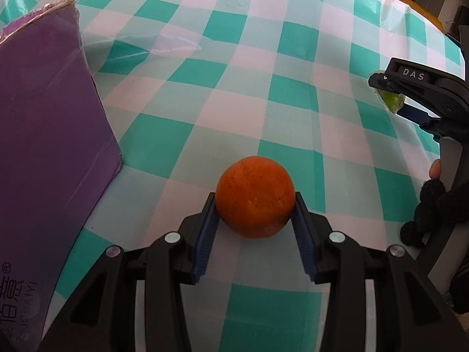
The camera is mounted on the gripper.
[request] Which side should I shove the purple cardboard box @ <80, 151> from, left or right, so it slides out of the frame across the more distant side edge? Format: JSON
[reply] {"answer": "left"}
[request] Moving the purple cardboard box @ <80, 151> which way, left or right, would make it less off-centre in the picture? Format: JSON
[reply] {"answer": "right"}
